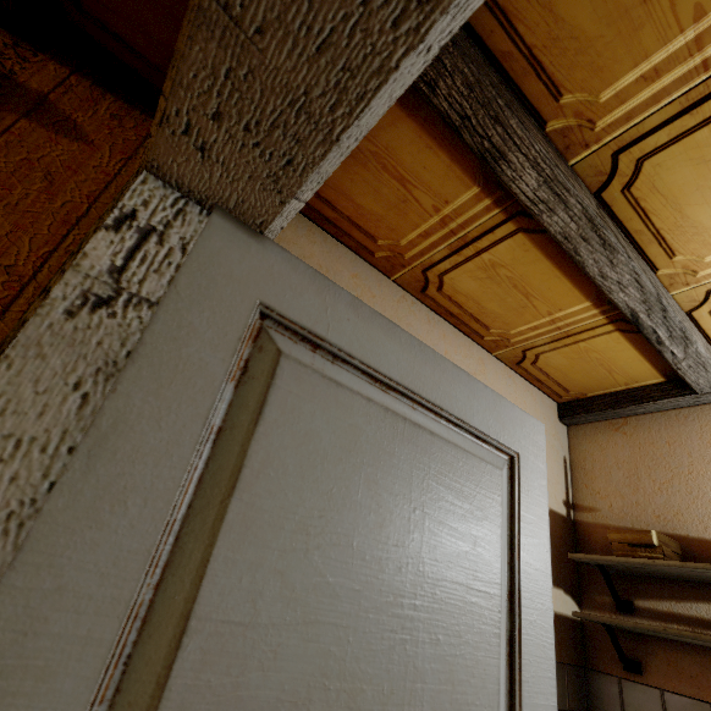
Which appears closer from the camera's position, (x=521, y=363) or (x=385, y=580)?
(x=385, y=580)

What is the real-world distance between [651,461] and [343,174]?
2.26m

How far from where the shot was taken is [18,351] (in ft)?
1.67

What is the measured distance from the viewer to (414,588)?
74 centimetres

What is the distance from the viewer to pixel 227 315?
68 centimetres

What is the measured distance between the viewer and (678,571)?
172 cm

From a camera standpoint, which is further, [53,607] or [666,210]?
[666,210]

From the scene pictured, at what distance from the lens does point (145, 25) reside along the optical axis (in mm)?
1228

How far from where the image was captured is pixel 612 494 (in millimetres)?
2284

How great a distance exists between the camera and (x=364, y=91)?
515 millimetres

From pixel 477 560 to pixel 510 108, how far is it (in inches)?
47.5

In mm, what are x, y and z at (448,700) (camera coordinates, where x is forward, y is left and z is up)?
(717, -172, -635)

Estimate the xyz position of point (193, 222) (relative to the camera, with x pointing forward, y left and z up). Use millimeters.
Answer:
(724, 301, 246)

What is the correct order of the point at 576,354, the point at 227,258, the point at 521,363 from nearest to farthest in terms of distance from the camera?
the point at 227,258 < the point at 576,354 < the point at 521,363

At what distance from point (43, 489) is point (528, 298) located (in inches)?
76.0

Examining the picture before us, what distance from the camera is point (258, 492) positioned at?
0.62m

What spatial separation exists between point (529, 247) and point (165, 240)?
57.5 inches

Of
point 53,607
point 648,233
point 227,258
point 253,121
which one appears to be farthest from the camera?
point 648,233

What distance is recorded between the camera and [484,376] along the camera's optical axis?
2.25 meters

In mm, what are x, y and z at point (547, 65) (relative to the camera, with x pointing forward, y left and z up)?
(1115, -543, 819)

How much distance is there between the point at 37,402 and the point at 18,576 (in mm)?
203

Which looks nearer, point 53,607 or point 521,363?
point 53,607

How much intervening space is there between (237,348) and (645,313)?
1772mm
